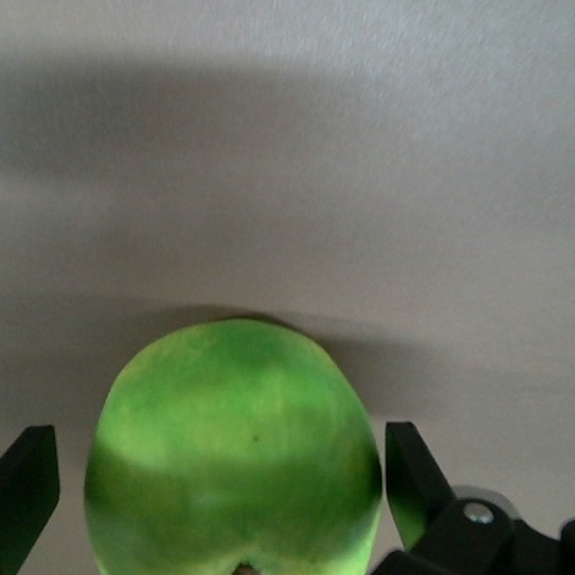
- How much lateral travel brings the tool tip in line with the green apple at (234, 460)?
- right by 5 mm
